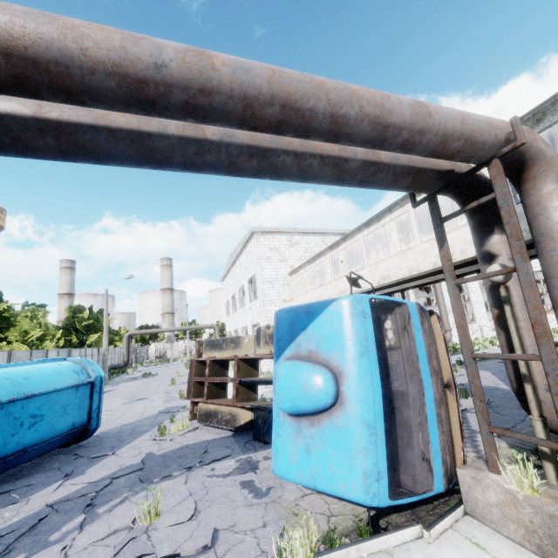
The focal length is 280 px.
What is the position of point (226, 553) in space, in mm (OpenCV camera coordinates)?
(-711, 3695, 3760)

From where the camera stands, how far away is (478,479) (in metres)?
3.81

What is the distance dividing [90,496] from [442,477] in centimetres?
653

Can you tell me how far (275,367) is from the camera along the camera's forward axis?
4.98m

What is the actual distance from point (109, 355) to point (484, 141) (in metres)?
55.9

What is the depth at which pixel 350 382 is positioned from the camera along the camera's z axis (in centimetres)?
400

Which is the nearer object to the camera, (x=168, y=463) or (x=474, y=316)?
(x=168, y=463)

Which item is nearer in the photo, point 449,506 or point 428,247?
point 449,506

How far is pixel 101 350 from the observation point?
42.3 m

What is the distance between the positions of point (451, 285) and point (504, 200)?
4.50ft

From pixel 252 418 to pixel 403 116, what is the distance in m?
8.25

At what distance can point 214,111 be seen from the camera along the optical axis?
251 cm

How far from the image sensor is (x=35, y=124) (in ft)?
8.56

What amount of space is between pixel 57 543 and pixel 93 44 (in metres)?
6.60

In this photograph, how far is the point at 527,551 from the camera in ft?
10.7

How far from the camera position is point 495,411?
26.2ft

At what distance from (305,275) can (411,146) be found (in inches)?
776

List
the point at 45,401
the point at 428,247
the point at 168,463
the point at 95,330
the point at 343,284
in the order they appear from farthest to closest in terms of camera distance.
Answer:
the point at 95,330 → the point at 343,284 → the point at 428,247 → the point at 45,401 → the point at 168,463

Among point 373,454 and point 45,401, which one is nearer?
point 373,454

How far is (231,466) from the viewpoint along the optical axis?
6297mm

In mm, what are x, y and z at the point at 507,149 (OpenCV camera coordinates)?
(2922, -1653, 3562)

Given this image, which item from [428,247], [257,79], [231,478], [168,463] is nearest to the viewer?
[257,79]

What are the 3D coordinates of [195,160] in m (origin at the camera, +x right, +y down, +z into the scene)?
(-0.95, -1.35, 3.20)
